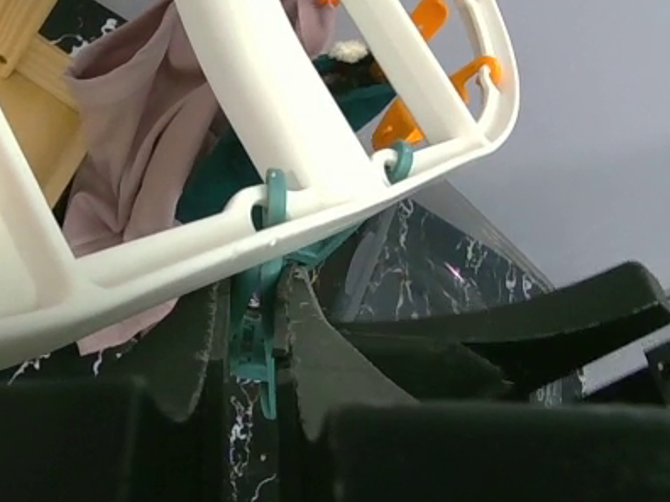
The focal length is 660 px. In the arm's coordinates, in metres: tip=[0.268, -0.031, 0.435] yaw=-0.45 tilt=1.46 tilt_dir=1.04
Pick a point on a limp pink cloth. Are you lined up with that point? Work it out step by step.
Limp pink cloth: at (146, 98)
Spot straight below the gripper: (258, 284)
Gap right in the picture: about 0.063 m (as if seen from straight overhead; perspective puts the point's pixel left of the landing spot)
Gap up in the picture: about 0.261 m
Picture right, in the arm's axes = (cos(yaw), sin(yaw)) = (cos(-0.45), sin(-0.45)) = (0.900, -0.435)
Picture up, in the arm's axes = (-sin(yaw), cos(yaw)) = (0.435, 0.900)
Move = gap right * picture right + gap up * picture up = 0.063 * (0.900, -0.435) + 0.261 * (0.435, 0.900) = (0.170, 0.207) m
Goal = tip + move = (0.268, -0.031) + (0.170, 0.207) = (0.438, 0.176) m
Length of the move = sqrt(0.170^2 + 0.207^2) = 0.268 m
Lined up (within 0.02 m)? 0.268 >= 0.02, so no
